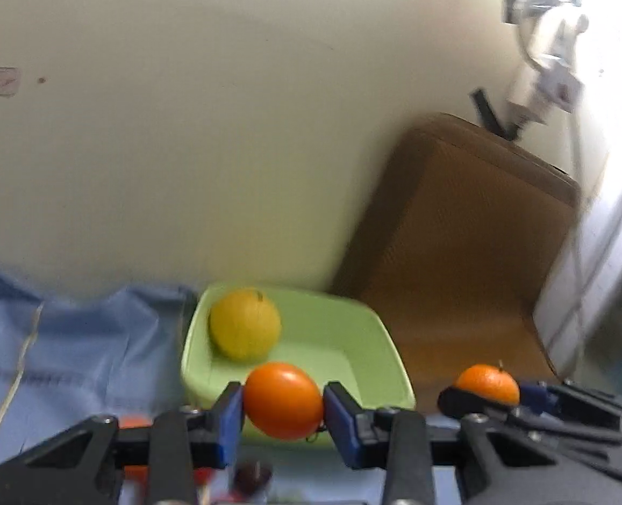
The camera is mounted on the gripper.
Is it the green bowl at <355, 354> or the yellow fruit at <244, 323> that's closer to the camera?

yellow fruit

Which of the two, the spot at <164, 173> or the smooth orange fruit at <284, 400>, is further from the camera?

spot at <164, 173>

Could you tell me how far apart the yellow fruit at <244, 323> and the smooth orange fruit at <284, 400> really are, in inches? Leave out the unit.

7.9

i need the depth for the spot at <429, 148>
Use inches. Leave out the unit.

14.0

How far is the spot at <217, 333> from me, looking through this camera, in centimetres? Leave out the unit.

33.4

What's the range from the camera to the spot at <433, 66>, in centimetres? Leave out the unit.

34.5

